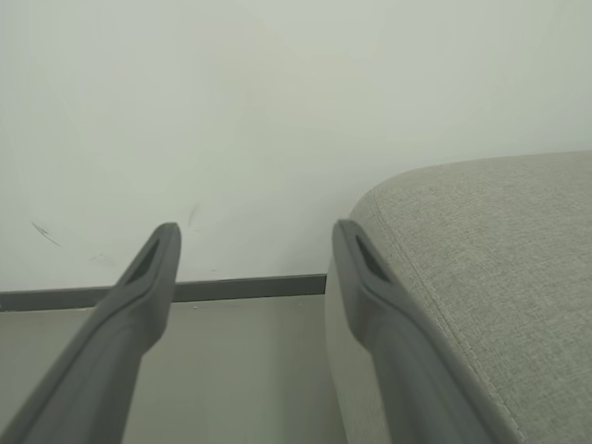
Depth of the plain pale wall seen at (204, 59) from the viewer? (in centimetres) Roughly 53.6 cm
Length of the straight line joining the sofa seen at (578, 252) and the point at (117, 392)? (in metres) Roughly 0.292 m
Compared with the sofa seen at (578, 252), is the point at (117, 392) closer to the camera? Yes
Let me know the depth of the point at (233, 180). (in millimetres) Roughly 635 mm
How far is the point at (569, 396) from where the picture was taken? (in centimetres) Roughly 19.9 cm
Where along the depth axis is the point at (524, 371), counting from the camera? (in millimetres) Roughly 216 mm
